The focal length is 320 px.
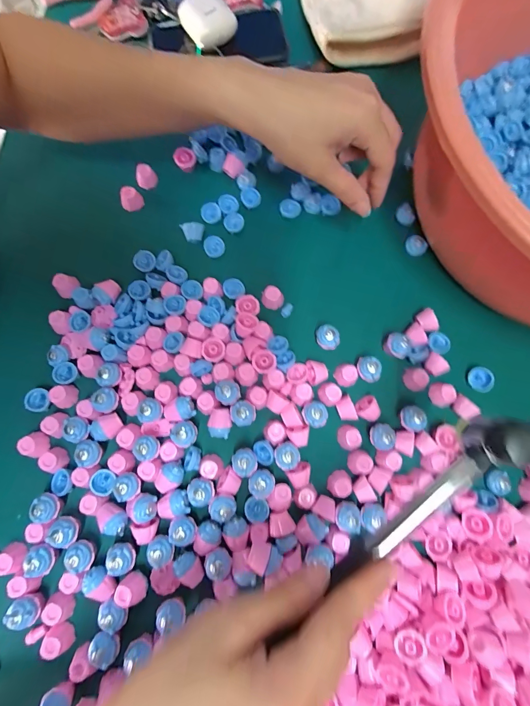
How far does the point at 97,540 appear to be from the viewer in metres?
0.254

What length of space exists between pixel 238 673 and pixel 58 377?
24.7 cm

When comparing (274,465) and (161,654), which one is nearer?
(161,654)

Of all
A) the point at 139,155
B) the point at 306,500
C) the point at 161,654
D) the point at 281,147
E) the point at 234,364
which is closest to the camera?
the point at 161,654

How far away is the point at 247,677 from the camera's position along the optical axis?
13.9 centimetres

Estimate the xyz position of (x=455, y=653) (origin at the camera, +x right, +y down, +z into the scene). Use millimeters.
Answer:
(132, 208, 222)

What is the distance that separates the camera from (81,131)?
0.874ft

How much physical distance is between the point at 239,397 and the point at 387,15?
0.402 meters

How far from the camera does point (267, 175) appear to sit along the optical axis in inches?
13.01

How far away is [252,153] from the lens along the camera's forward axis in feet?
1.077

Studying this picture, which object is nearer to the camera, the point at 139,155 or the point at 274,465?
the point at 274,465

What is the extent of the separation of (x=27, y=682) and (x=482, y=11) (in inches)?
24.93

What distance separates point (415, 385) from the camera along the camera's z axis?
28.4 centimetres

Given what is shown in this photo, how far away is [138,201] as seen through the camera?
0.315 meters

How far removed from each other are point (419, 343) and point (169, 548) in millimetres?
267

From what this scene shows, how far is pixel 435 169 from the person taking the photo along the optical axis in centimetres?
24.8

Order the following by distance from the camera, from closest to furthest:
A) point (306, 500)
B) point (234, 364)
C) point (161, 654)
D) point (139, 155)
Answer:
point (161, 654) < point (306, 500) < point (234, 364) < point (139, 155)

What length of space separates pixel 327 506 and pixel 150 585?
15.1cm

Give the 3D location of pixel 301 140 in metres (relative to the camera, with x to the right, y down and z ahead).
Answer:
(0.024, -0.141, 0.213)

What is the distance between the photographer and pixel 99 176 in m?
0.321

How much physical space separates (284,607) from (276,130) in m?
0.283

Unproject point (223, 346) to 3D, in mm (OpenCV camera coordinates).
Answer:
(-37, -6, 281)

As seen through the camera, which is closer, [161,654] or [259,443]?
[161,654]
